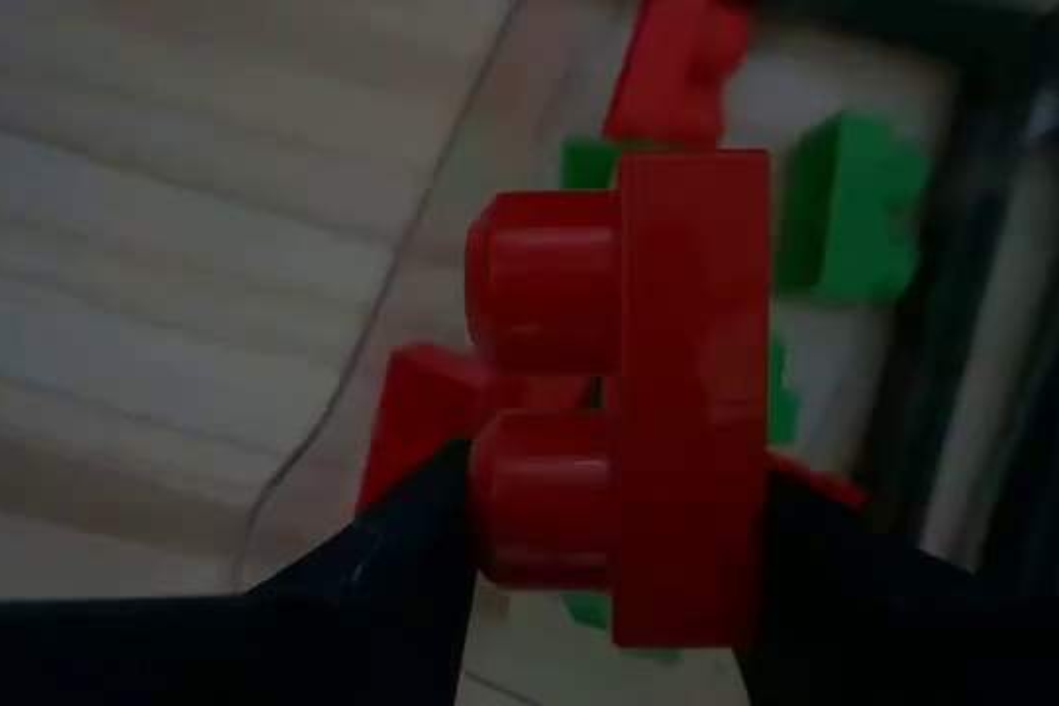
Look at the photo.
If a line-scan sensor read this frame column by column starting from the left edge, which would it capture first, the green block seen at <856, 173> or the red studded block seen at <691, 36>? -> the red studded block
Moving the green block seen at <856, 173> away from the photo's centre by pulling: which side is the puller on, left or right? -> right
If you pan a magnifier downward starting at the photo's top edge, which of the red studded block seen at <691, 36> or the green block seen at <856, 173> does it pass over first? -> the red studded block
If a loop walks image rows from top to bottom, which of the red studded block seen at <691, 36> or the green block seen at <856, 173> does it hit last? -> the green block
